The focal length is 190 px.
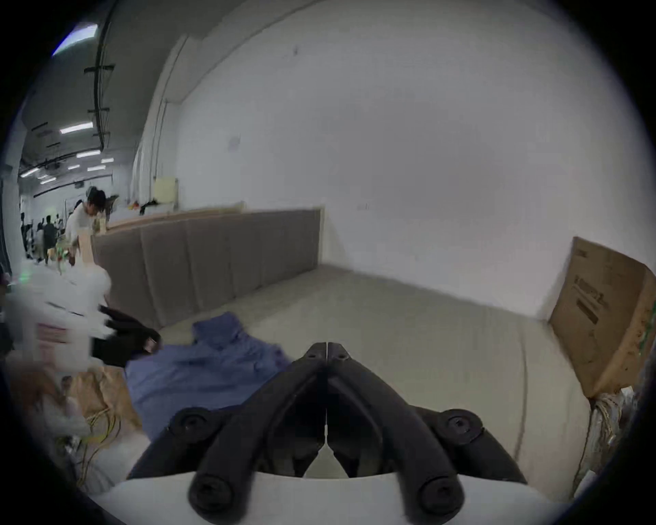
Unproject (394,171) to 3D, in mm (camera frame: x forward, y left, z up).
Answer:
(913, -353, 485)

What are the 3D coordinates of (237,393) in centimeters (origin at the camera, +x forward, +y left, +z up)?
(33.5, 20.0, -28.7)

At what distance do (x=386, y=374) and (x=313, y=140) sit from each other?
1.33m

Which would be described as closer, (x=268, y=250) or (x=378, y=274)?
(x=268, y=250)

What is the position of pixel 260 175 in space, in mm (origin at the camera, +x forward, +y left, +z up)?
(1470, 567, 739)

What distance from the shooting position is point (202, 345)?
0.44m

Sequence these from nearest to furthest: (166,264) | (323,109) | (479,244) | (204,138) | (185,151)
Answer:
(166,264) → (479,244) → (323,109) → (204,138) → (185,151)

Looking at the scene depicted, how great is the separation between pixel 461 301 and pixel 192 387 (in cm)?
109.4

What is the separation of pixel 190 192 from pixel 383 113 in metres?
3.04

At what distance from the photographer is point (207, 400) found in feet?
0.97

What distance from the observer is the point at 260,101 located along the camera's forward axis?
1290 mm

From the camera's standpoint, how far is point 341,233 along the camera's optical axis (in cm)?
119.0

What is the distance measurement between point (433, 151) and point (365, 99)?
20.34 inches

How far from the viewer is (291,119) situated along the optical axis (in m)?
1.17

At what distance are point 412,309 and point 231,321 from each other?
68.6cm

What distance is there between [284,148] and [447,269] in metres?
1.35

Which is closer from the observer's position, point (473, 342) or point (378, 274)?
point (473, 342)

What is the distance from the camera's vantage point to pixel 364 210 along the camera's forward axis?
107.0 cm

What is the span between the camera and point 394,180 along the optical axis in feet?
3.05

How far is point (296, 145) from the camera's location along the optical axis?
1207 mm

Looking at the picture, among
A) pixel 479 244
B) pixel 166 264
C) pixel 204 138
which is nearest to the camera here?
pixel 166 264

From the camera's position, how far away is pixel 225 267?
0.68m

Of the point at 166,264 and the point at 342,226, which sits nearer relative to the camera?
the point at 166,264
